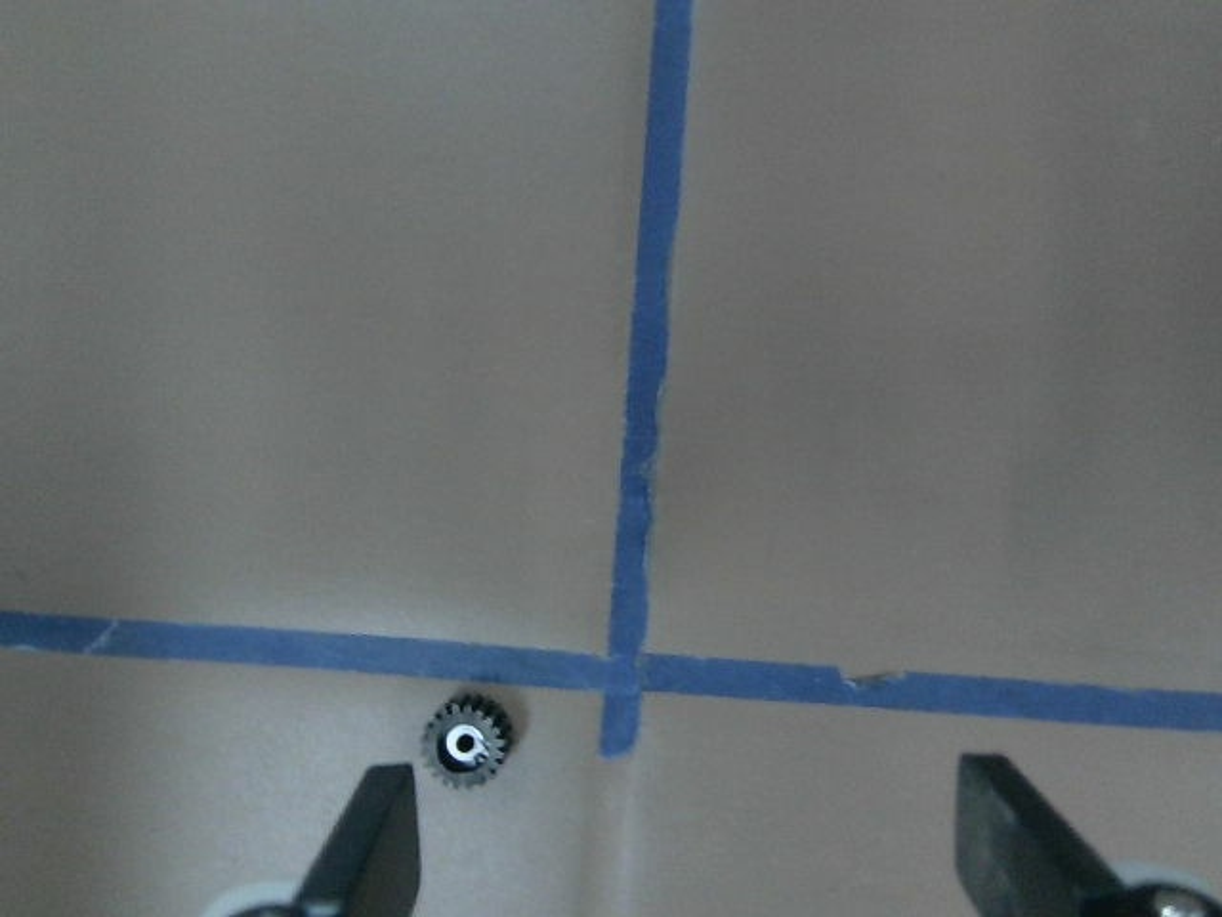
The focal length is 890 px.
[request] Ignore everything else; how wide is the bearing gear (cm)?
[reply] 2.4cm
[request] Estimate depth: the bearing gear. [cm]
[reply] 23.0cm
